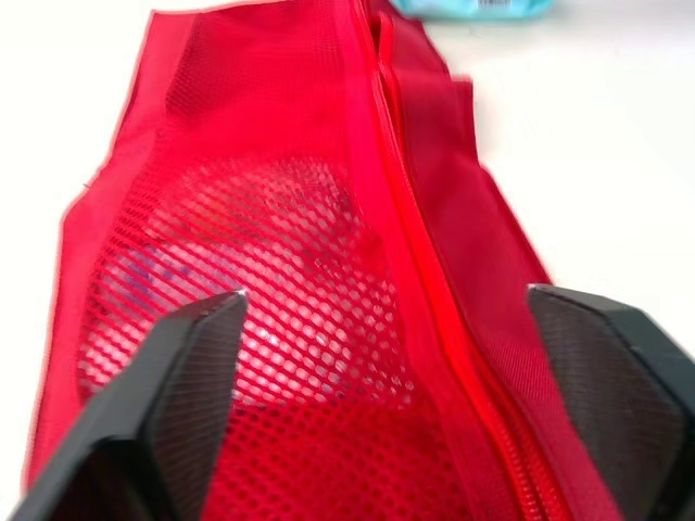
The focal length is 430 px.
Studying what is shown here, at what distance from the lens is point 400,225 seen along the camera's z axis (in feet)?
0.472

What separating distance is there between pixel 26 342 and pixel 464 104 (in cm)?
20.4

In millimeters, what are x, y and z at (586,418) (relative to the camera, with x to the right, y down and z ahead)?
(44, 29, 78)

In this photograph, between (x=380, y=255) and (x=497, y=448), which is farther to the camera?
(x=380, y=255)

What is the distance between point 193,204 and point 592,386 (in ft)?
0.451

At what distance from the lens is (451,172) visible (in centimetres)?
17.2

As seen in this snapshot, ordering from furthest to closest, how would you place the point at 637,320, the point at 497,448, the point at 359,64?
the point at 359,64 → the point at 497,448 → the point at 637,320

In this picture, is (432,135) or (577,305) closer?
(577,305)

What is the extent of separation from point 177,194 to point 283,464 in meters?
0.106

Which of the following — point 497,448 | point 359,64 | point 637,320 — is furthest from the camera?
point 359,64

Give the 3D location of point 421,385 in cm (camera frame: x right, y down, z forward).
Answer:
(2.0, 3.4, 11.8)

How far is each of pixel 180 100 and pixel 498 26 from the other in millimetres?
187

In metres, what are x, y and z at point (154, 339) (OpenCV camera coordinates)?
(-0.032, 0.013, 0.071)

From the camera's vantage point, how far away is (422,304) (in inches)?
5.08

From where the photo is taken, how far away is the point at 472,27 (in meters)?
0.253

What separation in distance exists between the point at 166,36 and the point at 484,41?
187 millimetres

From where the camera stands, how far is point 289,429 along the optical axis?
4.58 inches

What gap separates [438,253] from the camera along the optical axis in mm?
140

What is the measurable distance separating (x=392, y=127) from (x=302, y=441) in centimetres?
11.2

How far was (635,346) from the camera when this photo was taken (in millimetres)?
67

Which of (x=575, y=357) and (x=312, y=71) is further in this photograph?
(x=312, y=71)

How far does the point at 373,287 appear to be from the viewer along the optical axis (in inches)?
5.33

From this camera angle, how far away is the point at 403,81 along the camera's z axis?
0.178m
